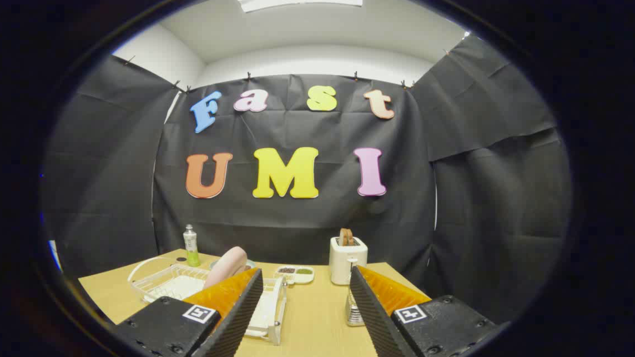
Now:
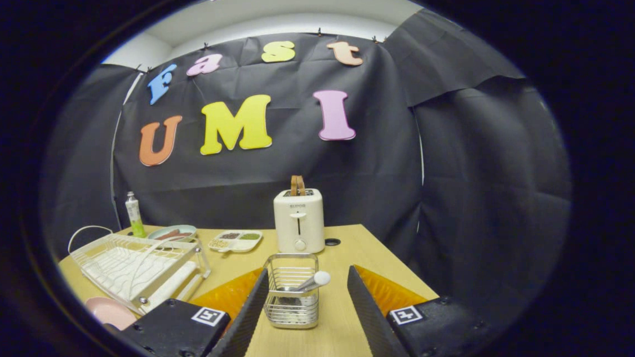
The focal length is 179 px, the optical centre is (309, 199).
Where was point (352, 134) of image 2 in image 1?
[383, 191]
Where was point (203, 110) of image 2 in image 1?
[255, 153]
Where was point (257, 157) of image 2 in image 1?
[305, 206]
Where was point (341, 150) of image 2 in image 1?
[373, 203]
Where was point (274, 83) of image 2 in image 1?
[320, 135]
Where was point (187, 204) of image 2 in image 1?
[237, 238]
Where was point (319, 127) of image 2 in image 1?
[358, 183]
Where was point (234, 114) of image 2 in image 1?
[285, 163]
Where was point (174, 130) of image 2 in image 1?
[225, 168]
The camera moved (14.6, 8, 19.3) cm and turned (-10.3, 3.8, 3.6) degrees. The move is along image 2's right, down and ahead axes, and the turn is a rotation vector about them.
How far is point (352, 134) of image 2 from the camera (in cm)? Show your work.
In image 1: (383, 191)
Lens distortion: too large to triangulate
Depth: about 74.7 cm
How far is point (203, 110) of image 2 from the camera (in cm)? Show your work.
In image 1: (255, 153)
Lens distortion: too large to triangulate
Depth: about 68.4 cm
